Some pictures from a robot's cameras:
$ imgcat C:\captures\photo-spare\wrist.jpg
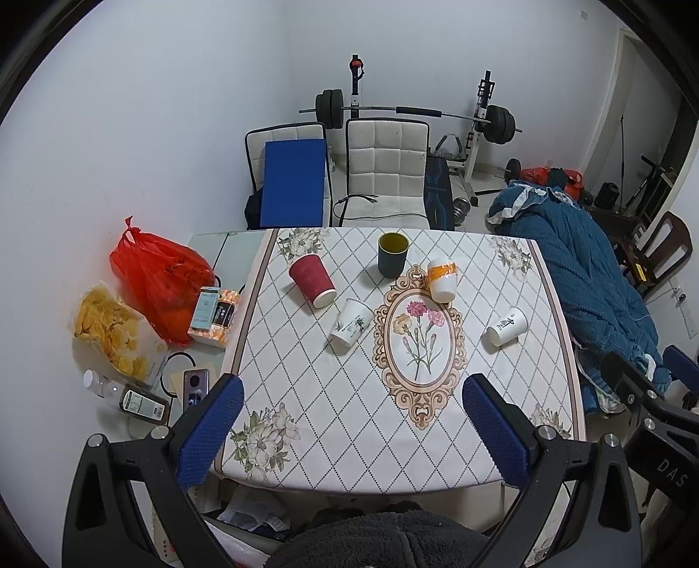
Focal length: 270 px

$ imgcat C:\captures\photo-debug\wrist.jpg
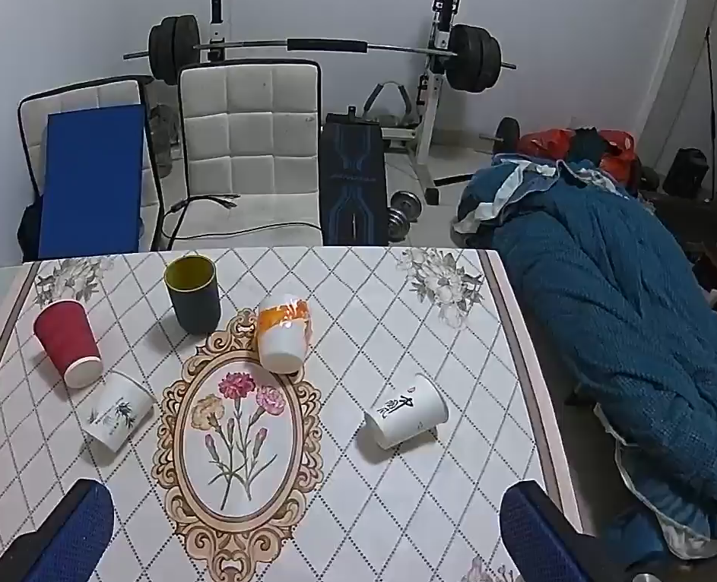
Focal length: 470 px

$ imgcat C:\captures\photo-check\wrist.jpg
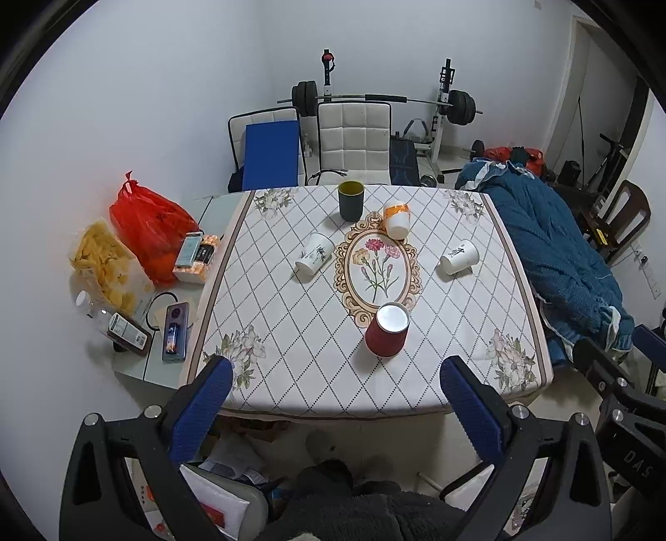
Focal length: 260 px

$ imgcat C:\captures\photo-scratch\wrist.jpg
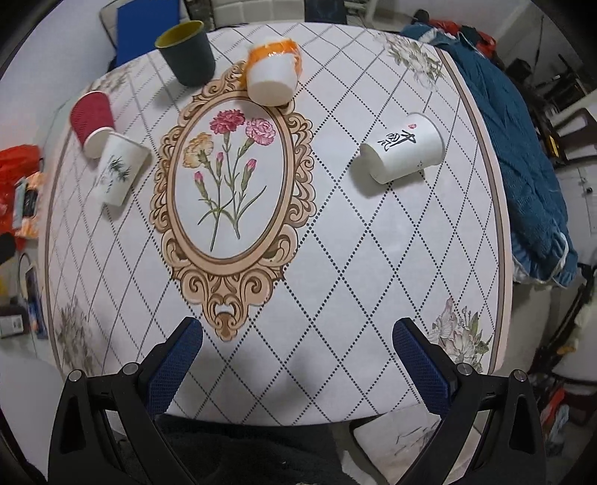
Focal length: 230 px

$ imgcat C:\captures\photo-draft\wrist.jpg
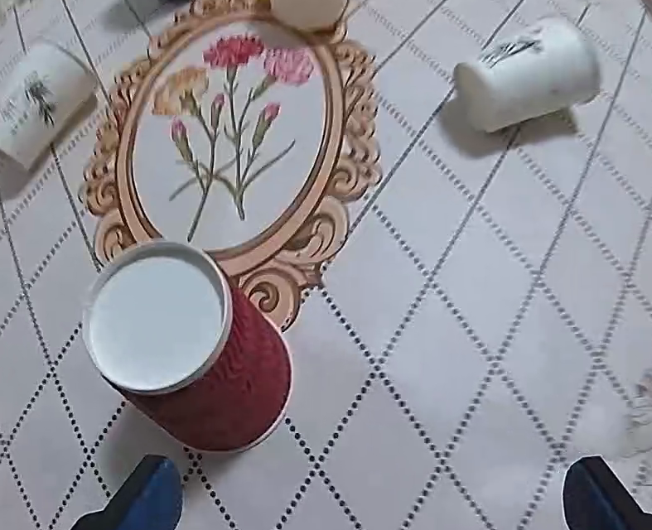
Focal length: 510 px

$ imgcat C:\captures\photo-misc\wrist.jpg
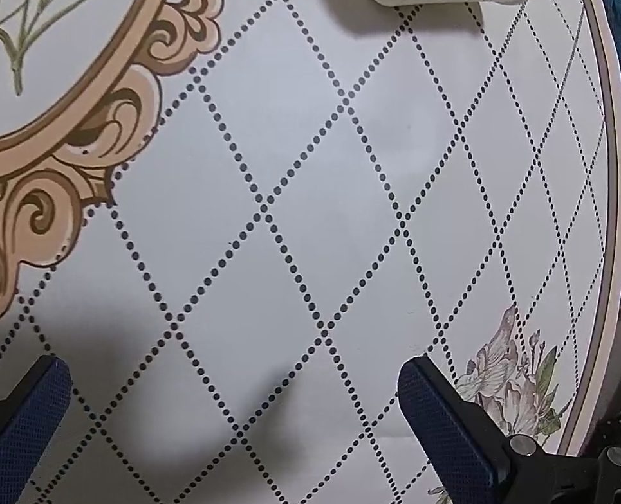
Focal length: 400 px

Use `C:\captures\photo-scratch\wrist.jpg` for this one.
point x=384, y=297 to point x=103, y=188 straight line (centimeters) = 38
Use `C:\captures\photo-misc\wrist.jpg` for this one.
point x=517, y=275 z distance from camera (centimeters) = 22
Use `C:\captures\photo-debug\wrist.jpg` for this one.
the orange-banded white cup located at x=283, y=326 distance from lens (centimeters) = 62
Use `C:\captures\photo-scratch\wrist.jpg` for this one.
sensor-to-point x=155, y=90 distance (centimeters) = 27
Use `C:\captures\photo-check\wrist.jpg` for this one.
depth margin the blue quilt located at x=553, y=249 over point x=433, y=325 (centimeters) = 52
